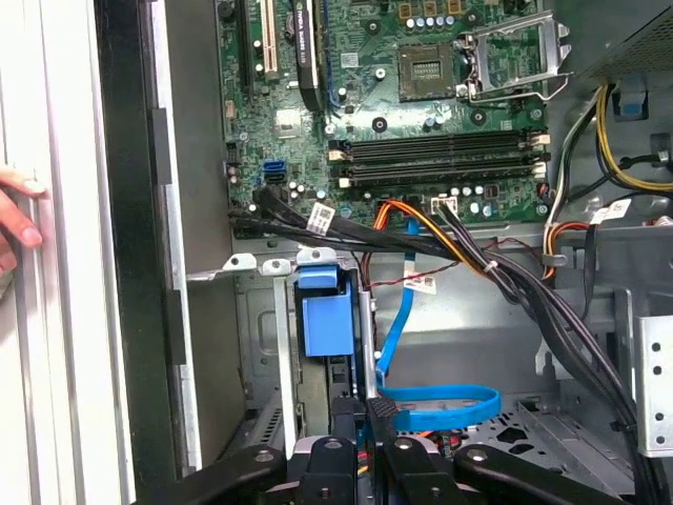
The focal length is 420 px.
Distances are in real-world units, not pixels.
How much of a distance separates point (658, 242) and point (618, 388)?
7.6 cm

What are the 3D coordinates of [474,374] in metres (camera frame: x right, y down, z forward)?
(0.115, 0.095, 0.339)

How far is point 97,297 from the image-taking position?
0.351 m

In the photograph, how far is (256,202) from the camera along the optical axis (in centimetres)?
29.3

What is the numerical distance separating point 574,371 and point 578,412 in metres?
0.111

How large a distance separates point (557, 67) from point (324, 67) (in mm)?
163

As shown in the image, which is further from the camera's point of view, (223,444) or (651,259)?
(223,444)

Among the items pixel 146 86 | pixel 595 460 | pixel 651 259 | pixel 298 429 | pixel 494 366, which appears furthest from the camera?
pixel 494 366

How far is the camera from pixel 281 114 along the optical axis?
0.321 meters

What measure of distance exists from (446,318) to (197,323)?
0.647 feet

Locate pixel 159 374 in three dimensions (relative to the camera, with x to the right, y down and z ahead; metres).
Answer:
(-0.072, 0.048, 0.170)

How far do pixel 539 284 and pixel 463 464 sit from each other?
0.180 meters

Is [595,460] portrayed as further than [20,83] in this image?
No

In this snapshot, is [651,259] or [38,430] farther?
[38,430]

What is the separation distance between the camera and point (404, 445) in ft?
0.382

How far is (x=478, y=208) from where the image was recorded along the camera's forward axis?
1.022ft

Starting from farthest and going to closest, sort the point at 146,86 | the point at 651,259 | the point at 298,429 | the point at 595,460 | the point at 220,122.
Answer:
the point at 220,122 → the point at 595,460 → the point at 651,259 → the point at 298,429 → the point at 146,86

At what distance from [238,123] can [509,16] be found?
0.724 feet

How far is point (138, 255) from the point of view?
0.555 ft

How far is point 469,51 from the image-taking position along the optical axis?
30.9 centimetres

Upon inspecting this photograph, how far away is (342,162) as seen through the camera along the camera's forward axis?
311 mm

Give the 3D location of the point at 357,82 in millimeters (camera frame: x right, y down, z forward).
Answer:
(18, -133, 318)

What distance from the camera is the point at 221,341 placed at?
0.284 meters
